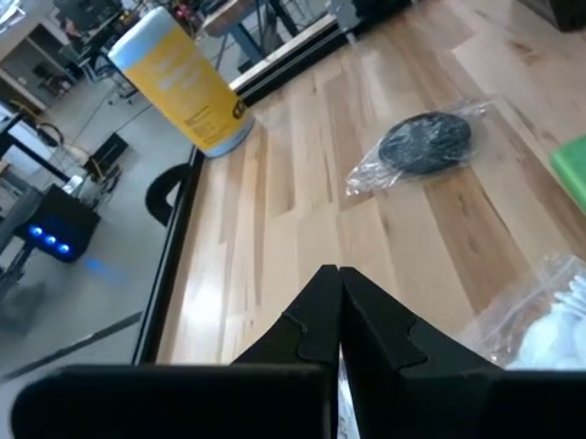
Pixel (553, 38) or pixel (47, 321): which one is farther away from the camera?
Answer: pixel (47, 321)
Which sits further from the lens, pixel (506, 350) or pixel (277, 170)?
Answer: pixel (277, 170)
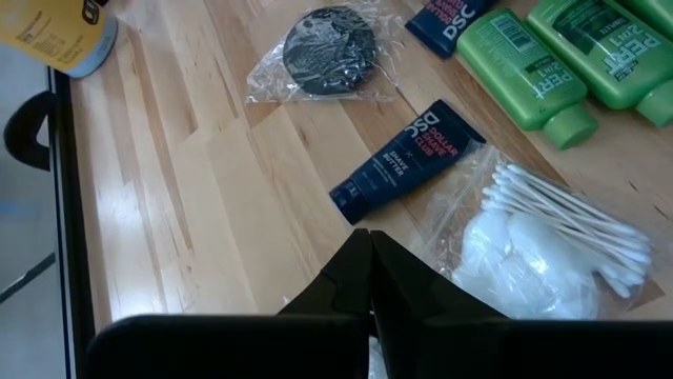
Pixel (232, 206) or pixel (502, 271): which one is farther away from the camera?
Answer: pixel (232, 206)
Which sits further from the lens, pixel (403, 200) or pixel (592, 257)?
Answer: pixel (403, 200)
